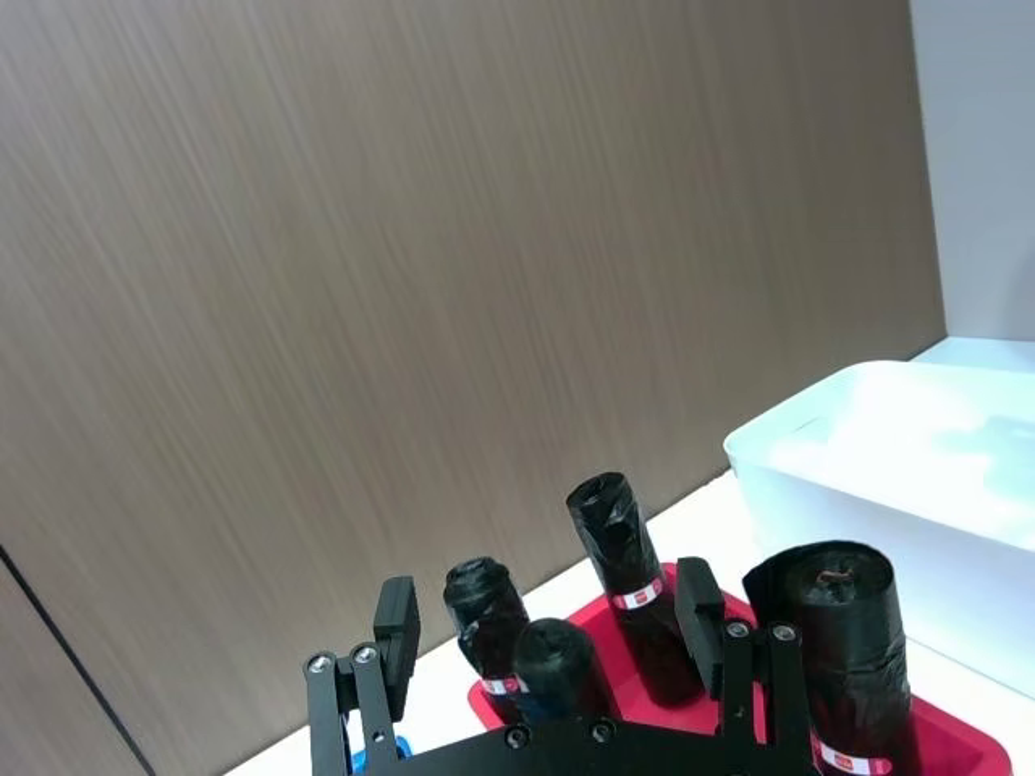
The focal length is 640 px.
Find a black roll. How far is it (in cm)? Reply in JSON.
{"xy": [558, 670], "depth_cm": 27.7}
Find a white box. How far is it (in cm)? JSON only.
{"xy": [908, 459], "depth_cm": 57.9}
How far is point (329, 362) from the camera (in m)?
0.509
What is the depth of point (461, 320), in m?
0.553
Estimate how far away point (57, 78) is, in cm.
41.3
